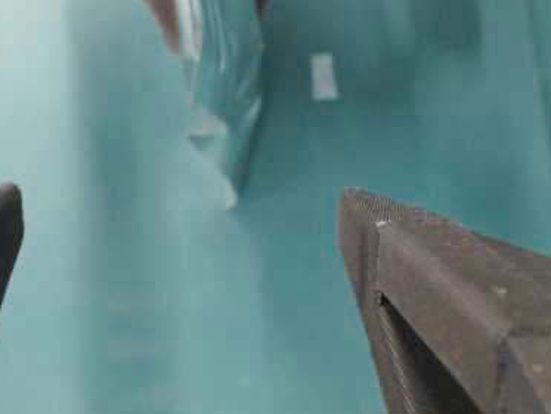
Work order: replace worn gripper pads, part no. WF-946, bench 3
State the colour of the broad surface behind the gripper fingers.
The surface is teal, or blue-green.

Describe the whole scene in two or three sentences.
Dark, ridged gripper fingers reach in from the left and right edges over a blurry, smooth surface. Near the top, a shiny, crumpled piece of thin material hangs or lies with its tip pointing down, and a small pale rectangle sits to its right.

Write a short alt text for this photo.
Gripper fingers over a blurred surface with a crumpled, shiny piece of material near the top.

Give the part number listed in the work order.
WF-946

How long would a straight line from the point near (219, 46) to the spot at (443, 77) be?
Roughly 12.3 centimetres.

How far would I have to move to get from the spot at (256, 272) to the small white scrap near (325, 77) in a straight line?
Roughly 8.3 centimetres.

